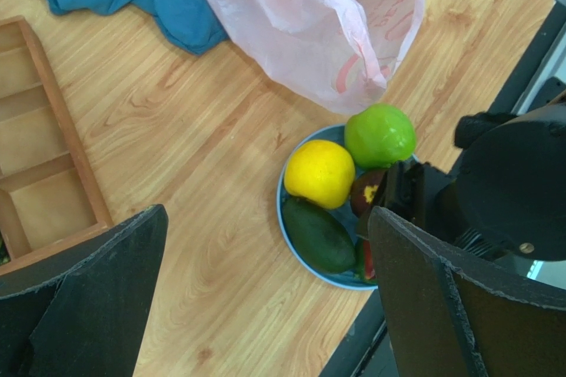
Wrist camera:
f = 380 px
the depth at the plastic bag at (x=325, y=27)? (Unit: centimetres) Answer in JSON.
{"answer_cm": 35.5}

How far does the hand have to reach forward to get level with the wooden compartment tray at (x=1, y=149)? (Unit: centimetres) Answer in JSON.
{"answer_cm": 20.6}

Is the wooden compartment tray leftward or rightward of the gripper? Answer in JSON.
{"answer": "left"}

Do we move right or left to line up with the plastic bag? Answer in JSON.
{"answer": "right"}

